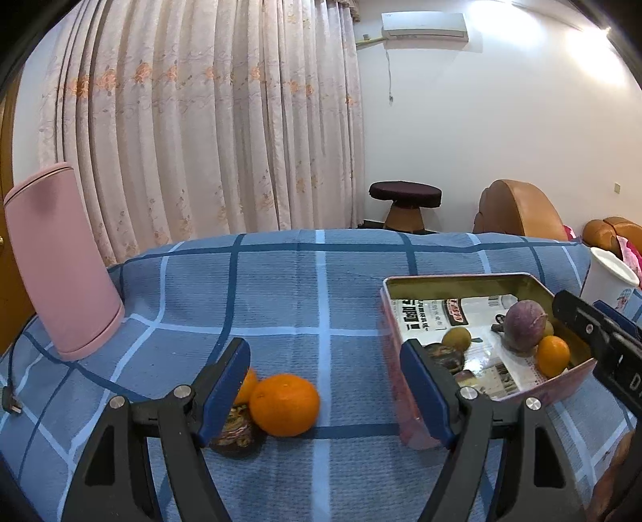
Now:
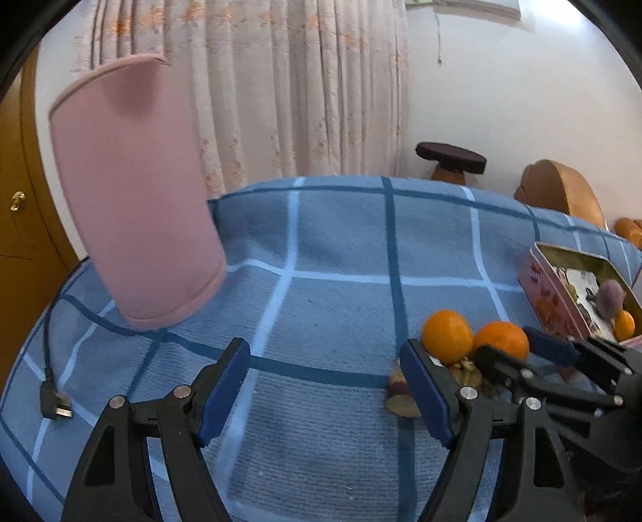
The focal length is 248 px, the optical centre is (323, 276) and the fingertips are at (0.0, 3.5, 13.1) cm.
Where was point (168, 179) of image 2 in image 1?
[69, 257]
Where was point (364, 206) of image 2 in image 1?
[211, 265]
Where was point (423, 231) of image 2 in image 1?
[262, 283]
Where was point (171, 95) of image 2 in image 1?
[68, 196]
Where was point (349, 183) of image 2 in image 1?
[206, 245]
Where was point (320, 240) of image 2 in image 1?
[178, 297]
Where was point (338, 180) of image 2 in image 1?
[201, 242]
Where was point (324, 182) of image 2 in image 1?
[189, 246]
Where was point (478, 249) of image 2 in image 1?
[324, 294]
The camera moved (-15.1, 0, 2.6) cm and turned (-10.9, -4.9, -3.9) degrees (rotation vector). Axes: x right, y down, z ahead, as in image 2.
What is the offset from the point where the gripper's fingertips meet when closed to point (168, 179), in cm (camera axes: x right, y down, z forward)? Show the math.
In image 1: (69, 257)
Lens distortion: too large to triangulate
Depth by eye ≈ 14.9 cm
Right of the camera ≈ -11.7 cm
Down from the camera ≈ -7.3 cm
From the fingertips = (right, down, depth) - fingertips = (-11.7, -7.3, 14.9) - (0.0, 3.5, 13.1) = (-11.7, -10.8, 1.8) cm
Would closing now pinch that exact spot? no
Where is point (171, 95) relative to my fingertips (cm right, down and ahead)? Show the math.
In image 1: (68, 196)
Lens distortion: too large to triangulate
Depth by eye ≈ 12.5 cm
Right of the camera ≈ -11.7 cm
Down from the camera ≈ -14.1 cm
From the fingertips = (right, down, depth) - fingertips = (-11.7, -14.1, 12.5) - (0.0, 3.5, 13.1) = (-11.7, -17.6, -0.6) cm
Would closing now pinch that exact spot? no
